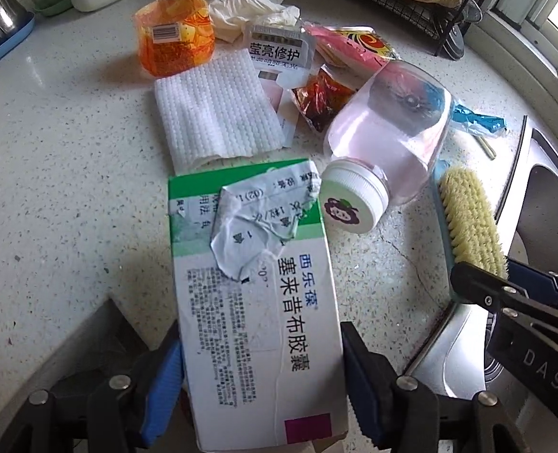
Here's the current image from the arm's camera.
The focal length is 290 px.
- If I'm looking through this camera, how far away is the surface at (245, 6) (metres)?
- Around 0.216 meters.
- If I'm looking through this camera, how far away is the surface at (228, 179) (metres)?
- Around 0.108 meters.
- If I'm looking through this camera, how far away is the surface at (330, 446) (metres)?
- Around 0.085 meters.
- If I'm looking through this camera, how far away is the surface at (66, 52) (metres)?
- Around 0.222 meters.
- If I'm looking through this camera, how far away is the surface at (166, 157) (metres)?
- Around 0.179 meters.
